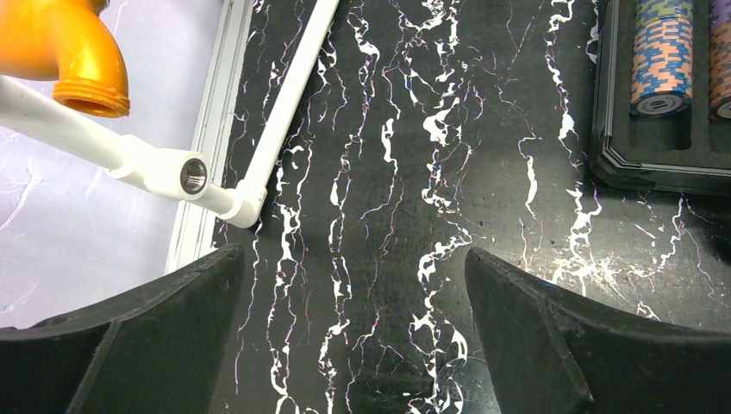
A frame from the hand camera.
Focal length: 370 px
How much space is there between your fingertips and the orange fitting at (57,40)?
120 mm.
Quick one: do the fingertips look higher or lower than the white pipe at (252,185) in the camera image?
Lower.
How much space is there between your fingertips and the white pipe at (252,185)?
287 mm.
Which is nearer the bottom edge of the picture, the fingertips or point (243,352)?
Point (243,352).
